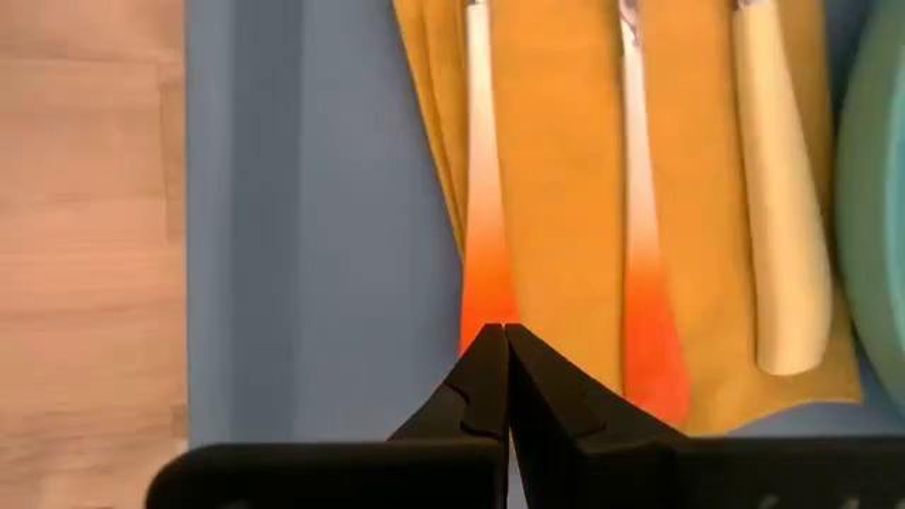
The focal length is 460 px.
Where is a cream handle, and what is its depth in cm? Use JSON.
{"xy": [778, 198], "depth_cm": 13.4}
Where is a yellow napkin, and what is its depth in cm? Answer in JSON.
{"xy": [567, 184], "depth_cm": 13.1}
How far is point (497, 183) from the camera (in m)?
0.13
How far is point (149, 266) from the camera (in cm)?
12.2
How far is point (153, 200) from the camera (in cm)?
12.0
